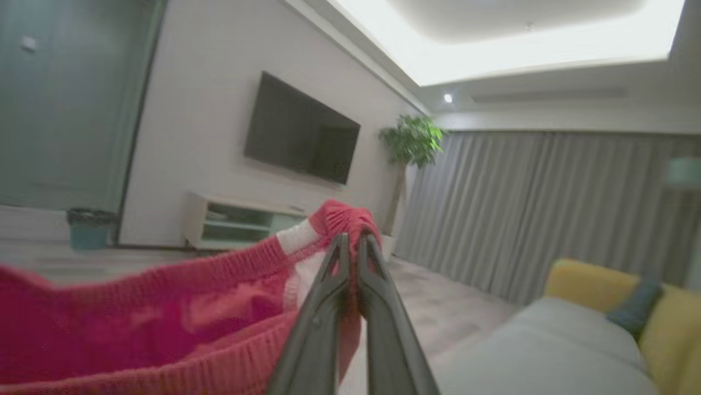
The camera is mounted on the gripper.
Operator: Tell me the distance from the camera to the point at (108, 207). Measure in feet. Reply in plain English.
Robot: Close to 6.5 ft.
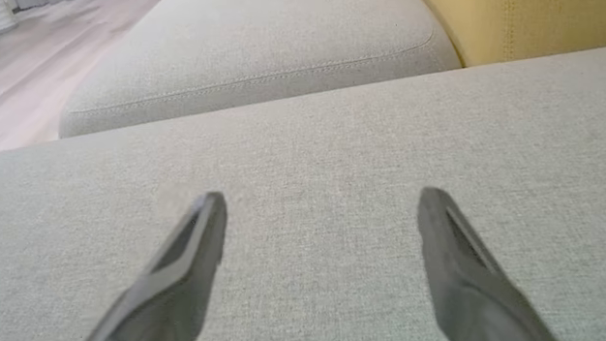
Operator: Tell me the distance from the camera to the point at (168, 200). Measure in feet. Reply in plain English.
Robot: Close to 1.0 ft.
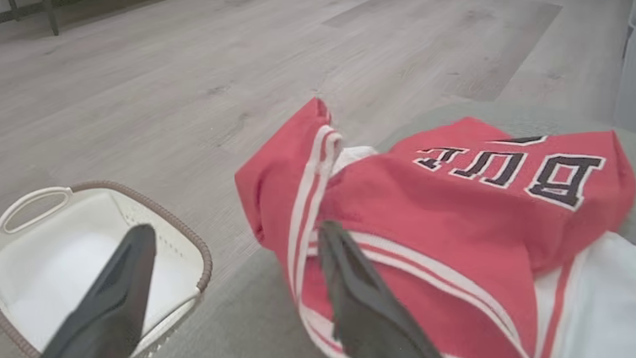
Operator: Tell me the distance from the camera to the point at (360, 109). Measure in feet. Reply in plain English.
Robot: Close to 3.8 ft.
